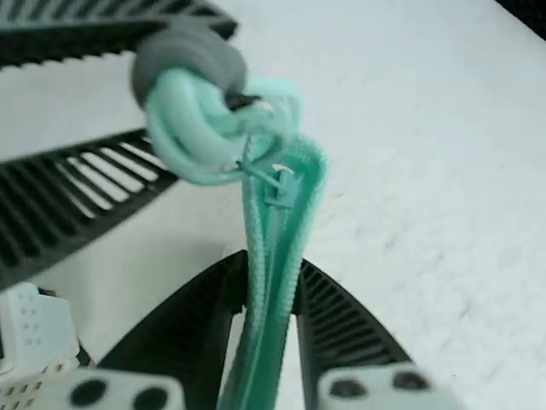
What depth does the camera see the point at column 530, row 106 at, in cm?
About 34.4 centimetres
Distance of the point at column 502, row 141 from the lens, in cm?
About 33.6 centimetres
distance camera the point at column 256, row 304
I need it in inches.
About 4.7 inches
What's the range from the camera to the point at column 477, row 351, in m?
About 0.299 metres
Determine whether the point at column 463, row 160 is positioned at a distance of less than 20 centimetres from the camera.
No
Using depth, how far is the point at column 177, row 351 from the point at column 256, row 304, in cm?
About 3.7 centimetres
